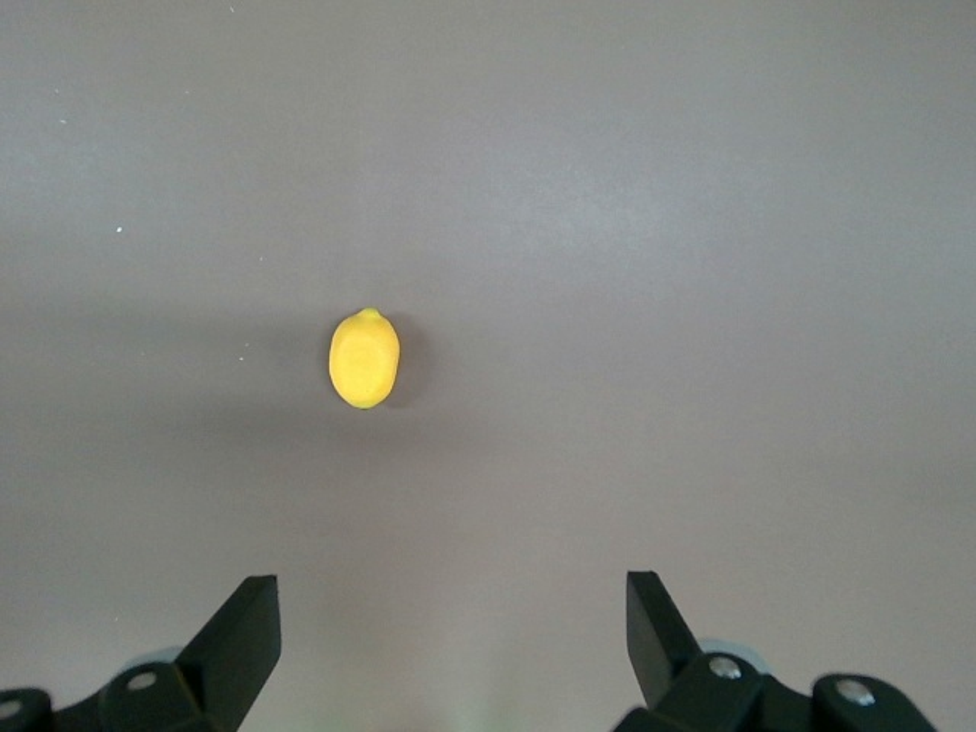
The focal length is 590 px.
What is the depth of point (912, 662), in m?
0.641
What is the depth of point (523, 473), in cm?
59.3
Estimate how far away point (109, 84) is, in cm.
51.8
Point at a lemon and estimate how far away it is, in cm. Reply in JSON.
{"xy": [363, 354], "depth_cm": 51.7}
